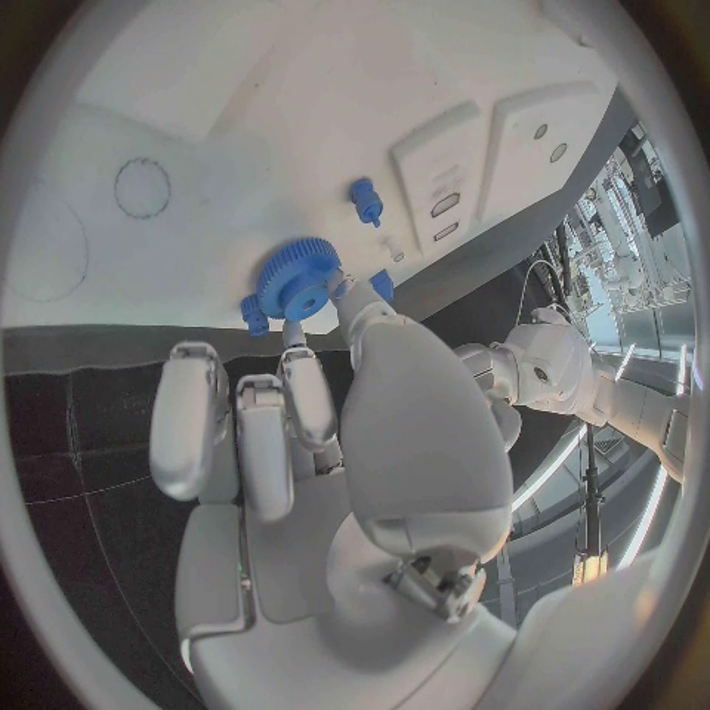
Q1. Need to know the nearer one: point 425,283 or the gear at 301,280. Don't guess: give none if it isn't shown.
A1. Between point 425,283 and the gear at 301,280, the one more in the foreground is the gear at 301,280.

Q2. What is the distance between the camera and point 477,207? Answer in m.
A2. Point 477,207 appears at a camera distance of 0.142 m.

